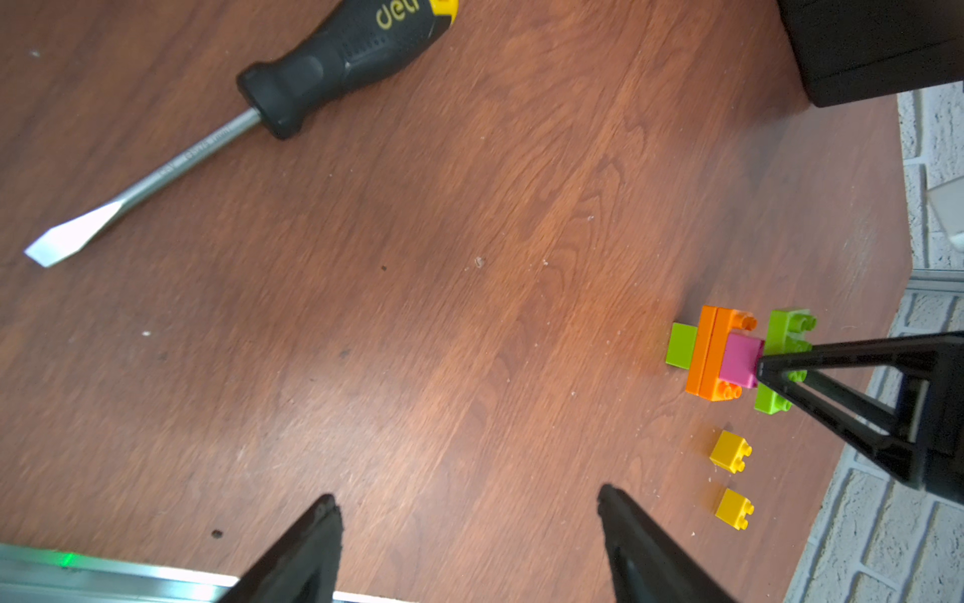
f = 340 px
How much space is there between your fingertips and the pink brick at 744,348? approx. 244 mm
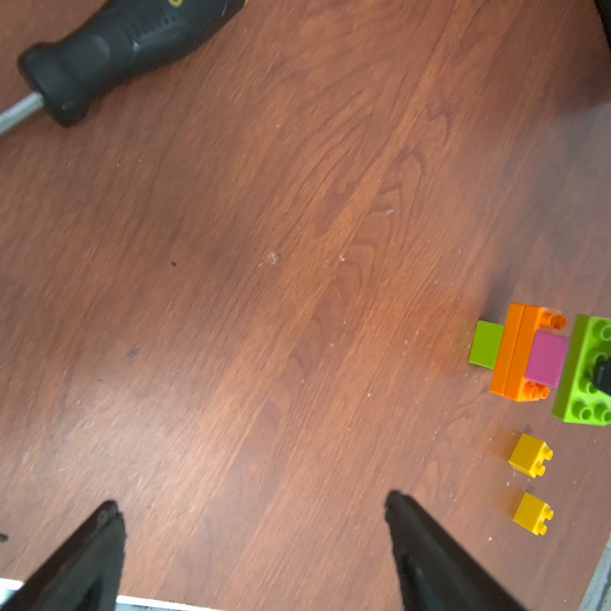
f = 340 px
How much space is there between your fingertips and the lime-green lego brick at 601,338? approx. 264 mm
